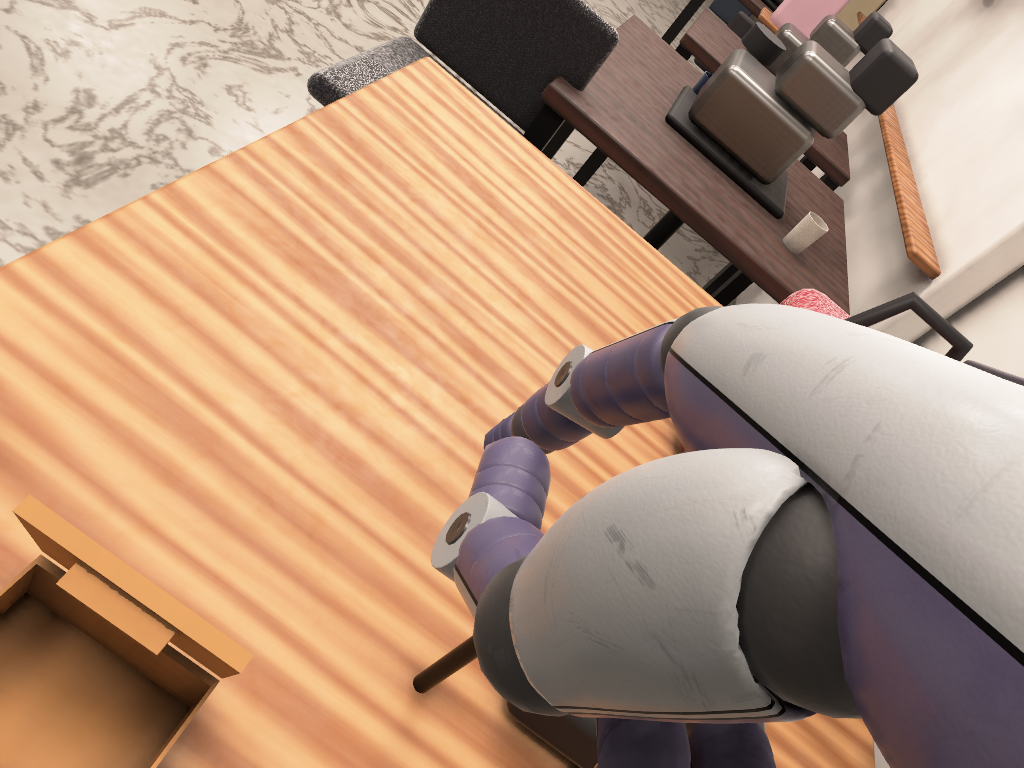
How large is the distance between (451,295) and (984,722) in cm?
107.7

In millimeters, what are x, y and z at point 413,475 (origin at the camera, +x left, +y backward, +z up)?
(113, -875, -105)

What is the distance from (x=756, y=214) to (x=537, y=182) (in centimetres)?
88.6

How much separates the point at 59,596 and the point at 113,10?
2.269 meters

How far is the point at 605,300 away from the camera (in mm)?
1357

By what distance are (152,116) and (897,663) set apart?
7.814ft

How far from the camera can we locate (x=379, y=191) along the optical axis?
3.823 ft

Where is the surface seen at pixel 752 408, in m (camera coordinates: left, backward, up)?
(-0.031, -0.097, -0.003)

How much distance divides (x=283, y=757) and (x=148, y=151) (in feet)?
5.964

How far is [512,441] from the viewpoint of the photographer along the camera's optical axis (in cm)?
17.4

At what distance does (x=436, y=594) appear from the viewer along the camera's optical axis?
0.798m

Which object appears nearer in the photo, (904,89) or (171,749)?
(171,749)

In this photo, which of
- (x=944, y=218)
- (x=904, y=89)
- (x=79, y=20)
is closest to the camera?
(x=904, y=89)

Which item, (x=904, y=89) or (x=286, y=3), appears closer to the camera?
(x=904, y=89)

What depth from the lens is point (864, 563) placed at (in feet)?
0.225

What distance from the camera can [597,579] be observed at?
0.300ft

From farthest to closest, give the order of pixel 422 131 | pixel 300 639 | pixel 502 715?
pixel 422 131 > pixel 502 715 > pixel 300 639

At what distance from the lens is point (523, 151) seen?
1522 mm

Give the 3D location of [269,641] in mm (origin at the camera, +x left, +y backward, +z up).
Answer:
(214, -672, -228)

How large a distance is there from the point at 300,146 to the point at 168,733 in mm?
821

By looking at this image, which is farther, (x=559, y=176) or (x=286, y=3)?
(x=286, y=3)

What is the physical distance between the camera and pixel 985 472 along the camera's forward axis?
2.54 inches

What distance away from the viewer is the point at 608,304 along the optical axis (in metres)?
1.354
